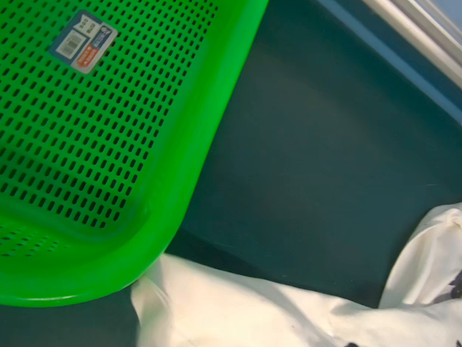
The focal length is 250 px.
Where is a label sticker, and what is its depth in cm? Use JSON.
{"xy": [87, 36], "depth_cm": 23.1}
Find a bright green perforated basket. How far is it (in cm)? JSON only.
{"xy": [52, 161], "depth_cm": 21.1}
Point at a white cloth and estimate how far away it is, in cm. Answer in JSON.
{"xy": [256, 337], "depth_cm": 24.1}
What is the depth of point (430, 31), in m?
0.299
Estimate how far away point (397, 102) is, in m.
0.374
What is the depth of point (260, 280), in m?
0.252
